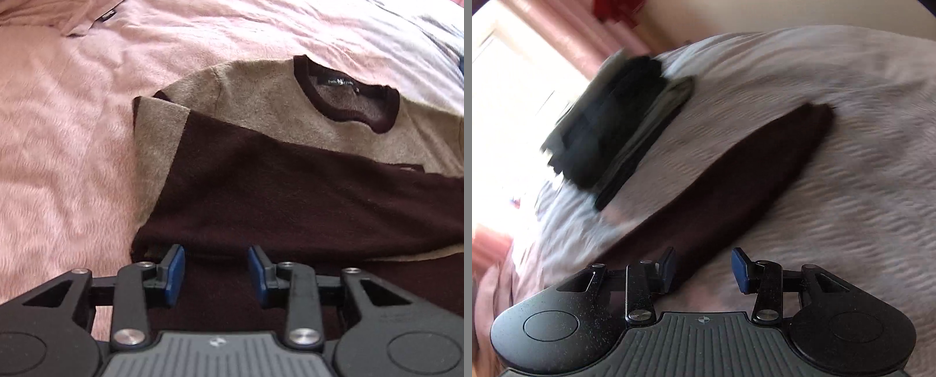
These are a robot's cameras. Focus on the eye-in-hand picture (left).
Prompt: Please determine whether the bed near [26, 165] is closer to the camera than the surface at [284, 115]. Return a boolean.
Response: True

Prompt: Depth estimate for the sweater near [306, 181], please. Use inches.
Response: That's 9.5 in.

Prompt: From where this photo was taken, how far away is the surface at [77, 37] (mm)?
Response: Estimated at 336 mm.

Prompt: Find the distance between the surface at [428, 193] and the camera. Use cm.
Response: Estimated at 24.3 cm.

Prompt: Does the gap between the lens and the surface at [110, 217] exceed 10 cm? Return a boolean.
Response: True

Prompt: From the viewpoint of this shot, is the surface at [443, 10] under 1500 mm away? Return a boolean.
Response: True

